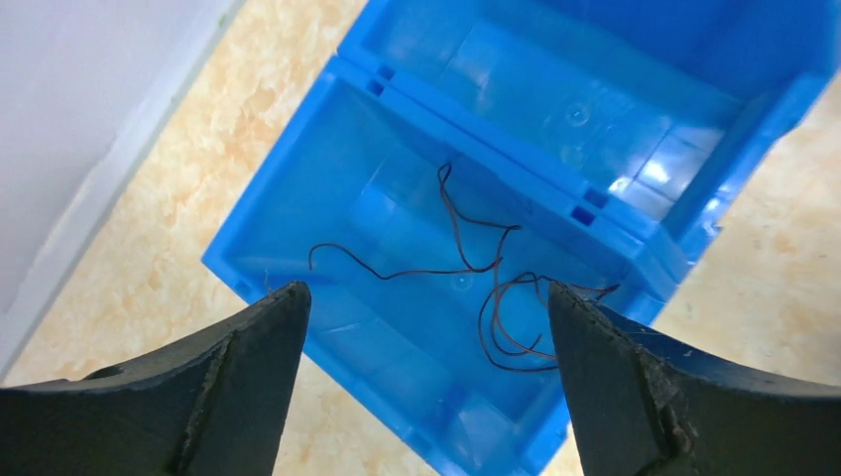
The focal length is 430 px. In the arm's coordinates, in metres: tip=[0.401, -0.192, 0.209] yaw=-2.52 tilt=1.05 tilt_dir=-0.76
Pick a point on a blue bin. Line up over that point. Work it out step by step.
Blue bin: pixel (644, 243)
Going straight down, the gripper lands at: (505, 298)
Error right in the image: about 0.081 m
Error up in the image: about 0.024 m
Image right, in the arm's axes = (cos(yaw), sin(yaw)) = (cos(-2.52), sin(-2.52)) = (-0.813, -0.582)
Image up, in the arm's axes = (-sin(yaw), cos(yaw)) = (0.582, -0.813)
Move = error right * image right + error up * image up = 0.081 * (-0.813, -0.582) + 0.024 * (0.582, -0.813) = (-0.052, -0.067) m
Target = tip + move = (0.401, -0.192) + (-0.052, -0.067) = (0.349, -0.259) m
Length of the move = sqrt((-0.052)^2 + (-0.067)^2) = 0.085 m
Already lined up (within 0.02 m)? 0.085 >= 0.02, so no
